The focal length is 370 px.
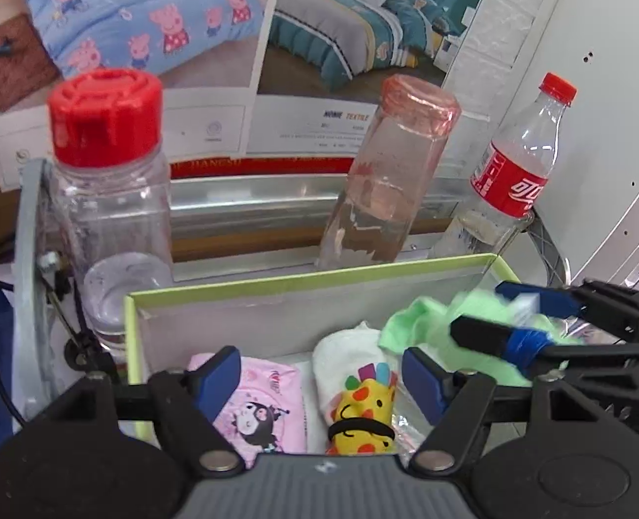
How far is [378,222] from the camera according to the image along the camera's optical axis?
0.814 feet

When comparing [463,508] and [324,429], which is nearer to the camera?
[463,508]

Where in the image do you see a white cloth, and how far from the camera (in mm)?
[346,360], 236 mm

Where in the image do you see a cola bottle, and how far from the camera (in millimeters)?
[520,169], 258 millimeters

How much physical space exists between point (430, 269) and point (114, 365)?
22.5 centimetres

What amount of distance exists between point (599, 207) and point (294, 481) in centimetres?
40.0

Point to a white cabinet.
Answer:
(637, 110)

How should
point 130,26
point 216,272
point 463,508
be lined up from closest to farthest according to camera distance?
point 463,508 < point 130,26 < point 216,272

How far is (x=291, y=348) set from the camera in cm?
25.3

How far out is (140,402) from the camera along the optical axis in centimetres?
8.5

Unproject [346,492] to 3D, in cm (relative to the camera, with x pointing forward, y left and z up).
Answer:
(5.1, -0.4, -3.8)

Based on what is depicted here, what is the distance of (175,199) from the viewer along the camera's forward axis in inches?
9.07

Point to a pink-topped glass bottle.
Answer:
[386,183]

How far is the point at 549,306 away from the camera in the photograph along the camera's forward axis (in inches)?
7.93

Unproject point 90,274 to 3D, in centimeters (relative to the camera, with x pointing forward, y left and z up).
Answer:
(17.1, 12.4, -0.8)

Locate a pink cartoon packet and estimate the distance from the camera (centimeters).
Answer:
[263, 410], 19.6 centimeters

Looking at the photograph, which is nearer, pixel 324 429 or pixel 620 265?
pixel 324 429

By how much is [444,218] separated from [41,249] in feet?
1.13

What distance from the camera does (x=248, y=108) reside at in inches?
10.32

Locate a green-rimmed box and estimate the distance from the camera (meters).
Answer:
(317, 277), 0.216 meters

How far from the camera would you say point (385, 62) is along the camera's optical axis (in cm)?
28.6

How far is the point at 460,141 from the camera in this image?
41.6cm

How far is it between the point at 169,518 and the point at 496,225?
325mm
